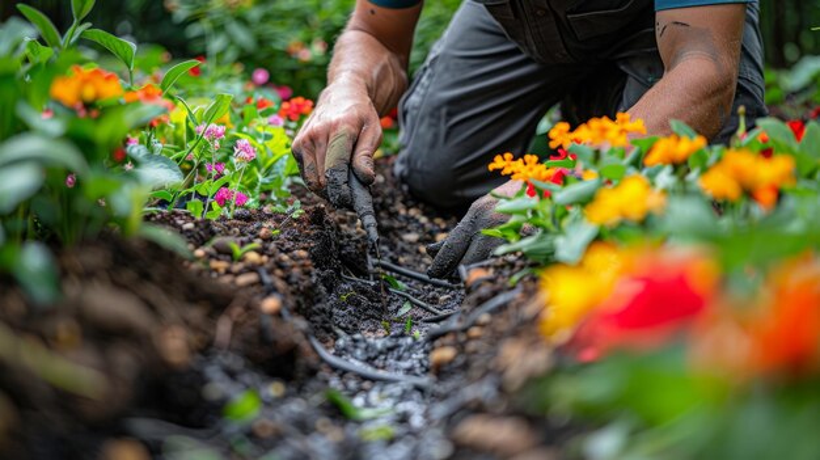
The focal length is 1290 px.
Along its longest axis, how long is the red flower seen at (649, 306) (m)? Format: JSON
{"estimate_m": 0.076}
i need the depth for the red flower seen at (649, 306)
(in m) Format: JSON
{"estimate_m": 0.618}
